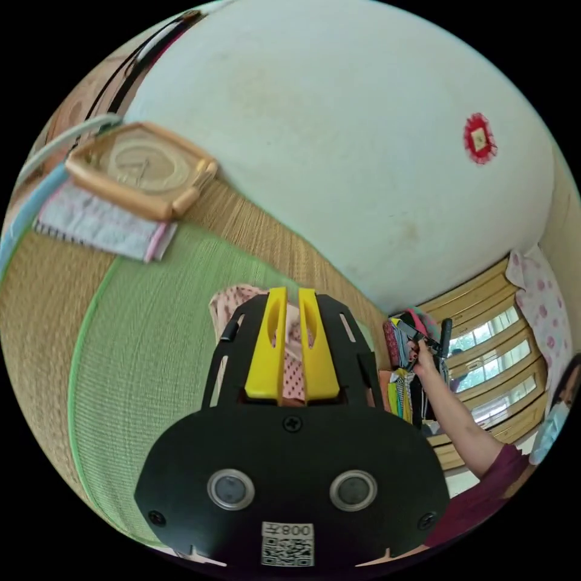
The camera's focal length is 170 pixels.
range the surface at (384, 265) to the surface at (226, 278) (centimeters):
111.1
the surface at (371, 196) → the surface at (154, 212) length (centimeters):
94.1
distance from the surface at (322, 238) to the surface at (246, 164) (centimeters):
57.4
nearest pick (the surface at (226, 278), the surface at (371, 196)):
surface at (226, 278)
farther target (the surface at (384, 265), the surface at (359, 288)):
surface at (359, 288)
